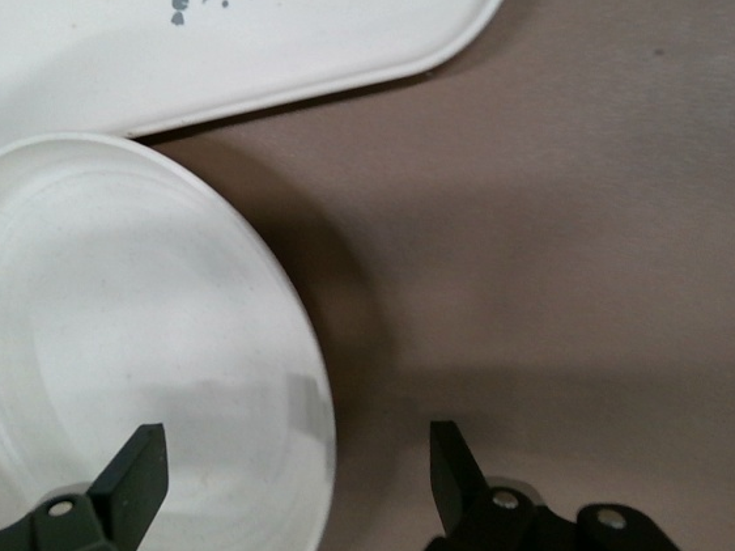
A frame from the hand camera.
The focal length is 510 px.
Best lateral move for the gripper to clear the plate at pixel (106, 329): right.
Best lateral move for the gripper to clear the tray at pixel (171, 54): right.
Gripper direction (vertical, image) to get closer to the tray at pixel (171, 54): up.
